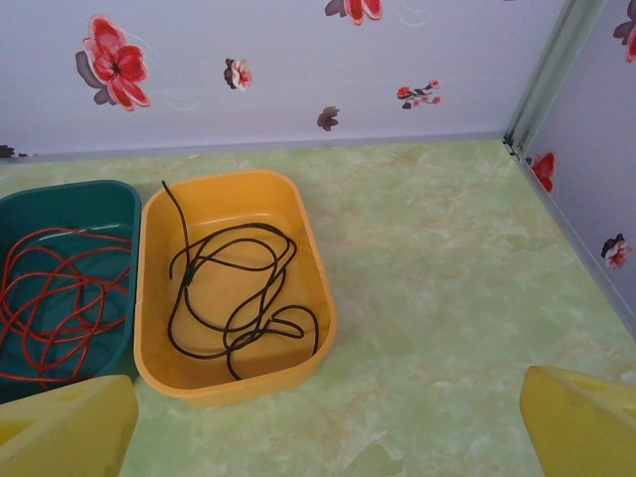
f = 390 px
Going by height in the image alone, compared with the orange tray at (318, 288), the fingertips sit lower.
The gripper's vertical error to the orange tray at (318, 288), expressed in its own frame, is 0.120 metres down.
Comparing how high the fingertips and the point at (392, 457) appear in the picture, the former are higher.
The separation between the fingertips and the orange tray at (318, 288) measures 0.266 metres.
